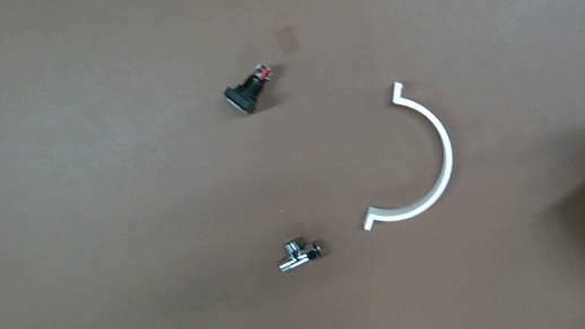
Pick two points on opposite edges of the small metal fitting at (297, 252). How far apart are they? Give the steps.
Actual span ≈ 5.4 cm
Edges: (282, 259), (316, 244)
Span in pixels = √((316 − 282)² + (259 − 244)²) = 37 px
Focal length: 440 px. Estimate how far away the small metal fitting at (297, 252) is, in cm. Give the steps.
Distance = focal length × actual span ÷ span in pixels = 440 × 5.4 ÷ 37 = 64.2 cm
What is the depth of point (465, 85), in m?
0.548
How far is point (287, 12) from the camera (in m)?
0.536
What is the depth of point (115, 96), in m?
0.570
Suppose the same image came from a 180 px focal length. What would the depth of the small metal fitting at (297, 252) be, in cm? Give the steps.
Distance = focal length × actual span ÷ span in pixels = 180 × 5.4 ÷ 37 = 26.3 cm
